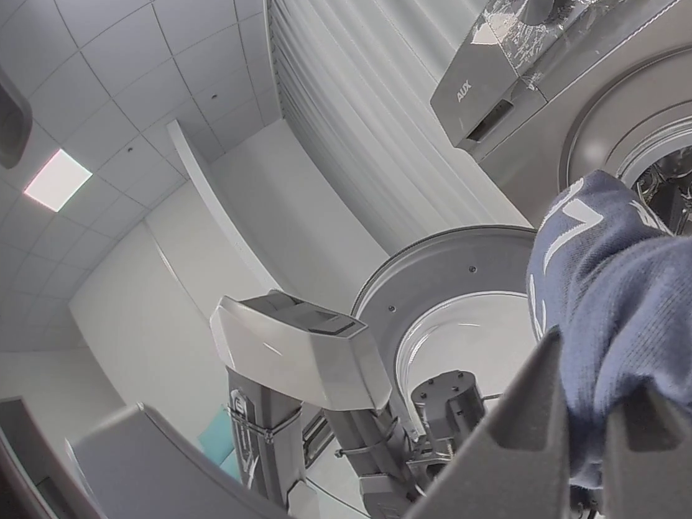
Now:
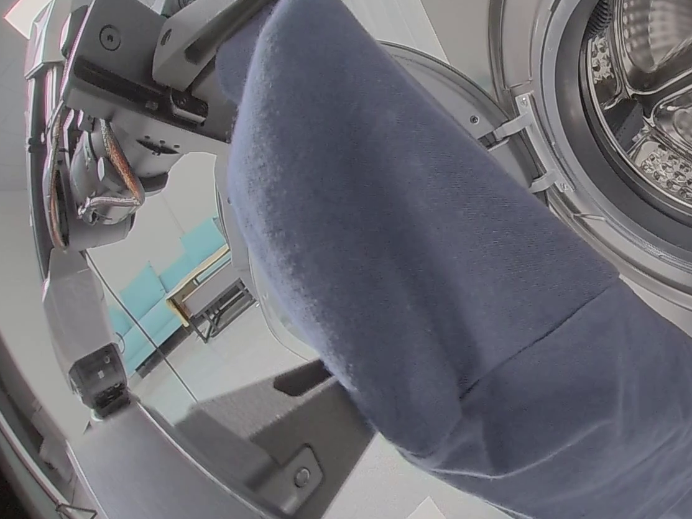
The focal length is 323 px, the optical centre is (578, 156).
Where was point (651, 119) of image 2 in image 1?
[689, 195]
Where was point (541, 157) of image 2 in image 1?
hidden
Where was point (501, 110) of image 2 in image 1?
hidden
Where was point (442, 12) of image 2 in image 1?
[511, 184]
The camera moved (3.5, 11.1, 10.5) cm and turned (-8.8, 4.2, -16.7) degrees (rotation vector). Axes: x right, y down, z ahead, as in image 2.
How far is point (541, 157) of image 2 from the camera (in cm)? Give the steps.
Match in image 1: hidden, so can't triangulate
Estimated depth ≈ 39.2 cm
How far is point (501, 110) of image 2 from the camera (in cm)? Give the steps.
Match in image 1: hidden, so can't triangulate
Estimated depth ≈ 35.9 cm
